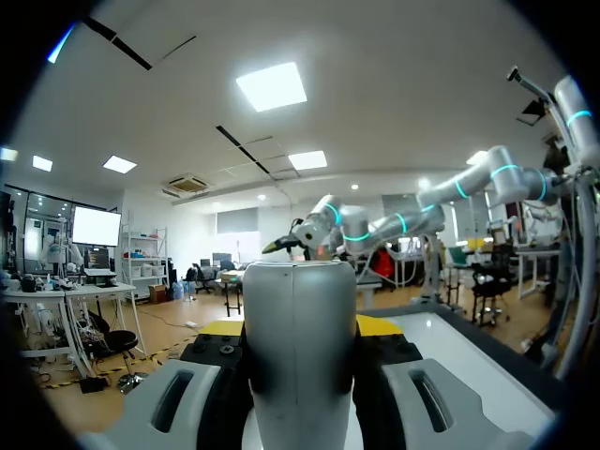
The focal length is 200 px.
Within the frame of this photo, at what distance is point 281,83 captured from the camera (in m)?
1.504

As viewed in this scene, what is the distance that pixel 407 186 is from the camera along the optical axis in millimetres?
4441

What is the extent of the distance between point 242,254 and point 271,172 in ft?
7.945

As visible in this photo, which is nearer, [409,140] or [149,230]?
[409,140]

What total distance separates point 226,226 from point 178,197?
159.3 centimetres

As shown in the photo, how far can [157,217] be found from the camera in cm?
394.6

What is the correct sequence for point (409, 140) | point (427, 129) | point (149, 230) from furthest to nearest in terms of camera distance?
point (149, 230) > point (409, 140) > point (427, 129)

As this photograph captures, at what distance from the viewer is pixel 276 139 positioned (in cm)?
262.0

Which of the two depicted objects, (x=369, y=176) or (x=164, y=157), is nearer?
(x=164, y=157)

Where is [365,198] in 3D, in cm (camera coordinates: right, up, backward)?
(154.9, 86.7, -490.1)

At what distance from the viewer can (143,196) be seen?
11.633ft

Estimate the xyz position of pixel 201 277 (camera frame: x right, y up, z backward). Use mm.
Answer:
(-2656, -1178, -4498)

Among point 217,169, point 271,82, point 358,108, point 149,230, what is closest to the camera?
point 271,82

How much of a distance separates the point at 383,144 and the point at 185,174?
364.4cm

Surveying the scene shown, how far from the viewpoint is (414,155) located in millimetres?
3079

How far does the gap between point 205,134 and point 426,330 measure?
2898 mm

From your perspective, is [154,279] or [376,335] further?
[154,279]

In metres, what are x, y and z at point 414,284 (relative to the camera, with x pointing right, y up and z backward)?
(2.623, -1.256, -4.110)

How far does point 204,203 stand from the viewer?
4804 millimetres

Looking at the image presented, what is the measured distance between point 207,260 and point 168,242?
1.271 meters

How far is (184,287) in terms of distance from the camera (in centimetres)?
418.3

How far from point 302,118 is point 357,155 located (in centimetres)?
141.1

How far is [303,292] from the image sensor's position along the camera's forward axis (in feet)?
0.239
